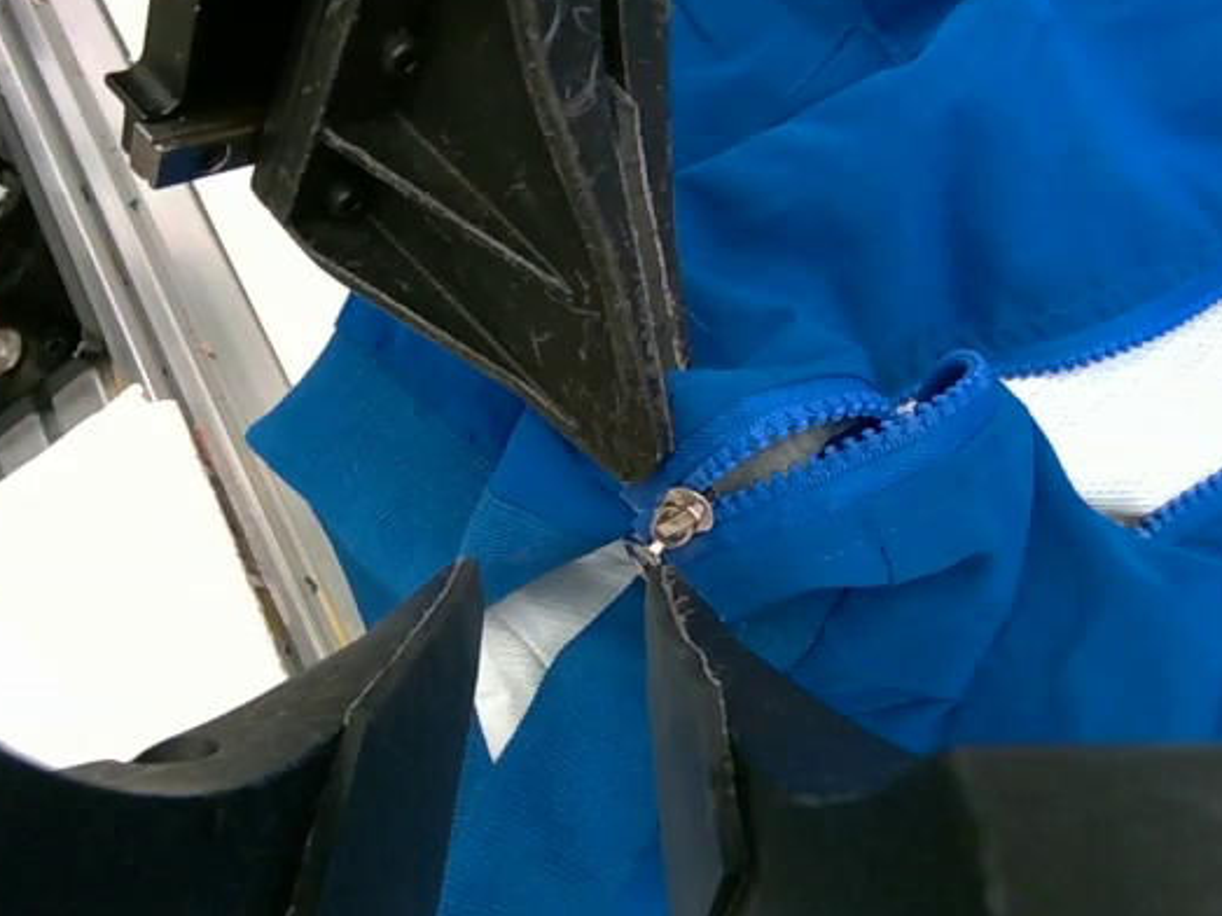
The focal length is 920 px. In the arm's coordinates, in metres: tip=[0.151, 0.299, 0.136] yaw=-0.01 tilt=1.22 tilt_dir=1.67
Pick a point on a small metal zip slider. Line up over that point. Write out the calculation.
Small metal zip slider: at (671, 519)
Spot straight below the gripper: (694, 670)
Offset right in the picture ≈ 0.015 m (measured parallel to the ground, though from here the point appears left of the landing spot)
Offset up in the picture ≈ 0.016 m
Picture right, in the arm's axes = (cos(yaw), sin(yaw)) = (cos(-0.01), sin(-0.01)) = (1.000, -0.010)
Picture up, in the arm's axes = (-sin(yaw), cos(yaw)) = (0.010, 1.000)
Move = offset right · picture right + offset up · picture up = 0.015 · (1.000, -0.010) + 0.016 · (0.010, 1.000) = (0.015, 0.016) m
New position = tip + move = (0.151, 0.299) + (0.015, 0.016) = (0.166, 0.315) m
Length of the move = √(0.015² + 0.016²) = 0.022 m
Already lined up (within 0.02 m)? 0.022 ≥ 0.02, so no
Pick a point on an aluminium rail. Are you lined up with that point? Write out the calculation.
Aluminium rail: at (155, 332)
Spot straight below the gripper: (694, 670)
Offset right in the picture ≈ -0.212 m
Offset up in the picture ≈ 0.136 m
Picture right, in the arm's axes = (cos(yaw), sin(yaw)) = (cos(-0.01), sin(-0.01)) = (1.000, -0.010)
Picture up, in the arm's axes = (-sin(yaw), cos(yaw)) = (0.010, 1.000)
Move = offset right · picture right + offset up · picture up = -0.212 · (1.000, -0.010) + 0.136 · (0.010, 1.000) = (-0.211, 0.138) m
New position = tip + move = (0.151, 0.299) + (-0.211, 0.138) = (-0.060, 0.437) m
Length of the move = √((-0.211)² + 0.138²) = 0.252 m
Lined up (within 0.02 m)? 0.252 ≥ 0.02, so no
